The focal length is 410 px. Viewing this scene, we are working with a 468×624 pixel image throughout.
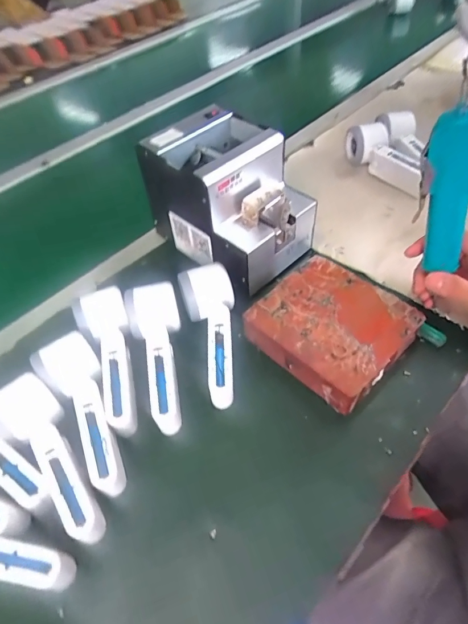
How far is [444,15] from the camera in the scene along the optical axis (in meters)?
1.19

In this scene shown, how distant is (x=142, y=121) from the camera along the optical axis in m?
0.81

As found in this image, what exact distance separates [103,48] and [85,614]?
1316 mm

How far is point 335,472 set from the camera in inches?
15.12

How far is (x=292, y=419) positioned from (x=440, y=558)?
23.9 centimetres

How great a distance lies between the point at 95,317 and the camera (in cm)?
44.2

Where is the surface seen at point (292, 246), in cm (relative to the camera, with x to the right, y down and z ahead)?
(7.3, -8.1, 50.3)

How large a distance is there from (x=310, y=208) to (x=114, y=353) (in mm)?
278

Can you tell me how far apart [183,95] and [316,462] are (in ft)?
2.67

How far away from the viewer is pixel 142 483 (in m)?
0.37

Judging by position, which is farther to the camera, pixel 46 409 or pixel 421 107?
pixel 421 107

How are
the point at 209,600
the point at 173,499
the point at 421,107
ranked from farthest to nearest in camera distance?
the point at 421,107, the point at 173,499, the point at 209,600

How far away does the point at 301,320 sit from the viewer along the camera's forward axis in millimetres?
424

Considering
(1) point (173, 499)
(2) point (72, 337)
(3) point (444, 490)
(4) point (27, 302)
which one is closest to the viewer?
(1) point (173, 499)

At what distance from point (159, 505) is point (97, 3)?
1.31m

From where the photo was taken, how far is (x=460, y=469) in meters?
0.51

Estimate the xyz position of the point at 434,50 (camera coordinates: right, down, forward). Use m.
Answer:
(0.448, -0.584, 0.908)

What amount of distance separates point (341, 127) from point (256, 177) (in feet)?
1.19

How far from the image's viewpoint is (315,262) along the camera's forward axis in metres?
0.47

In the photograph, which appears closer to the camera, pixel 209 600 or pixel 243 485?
pixel 209 600

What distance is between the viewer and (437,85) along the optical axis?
0.79 m

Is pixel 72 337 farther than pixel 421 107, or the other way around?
pixel 421 107

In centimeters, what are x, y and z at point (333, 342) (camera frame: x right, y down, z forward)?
(9.9, 3.0, 40.3)
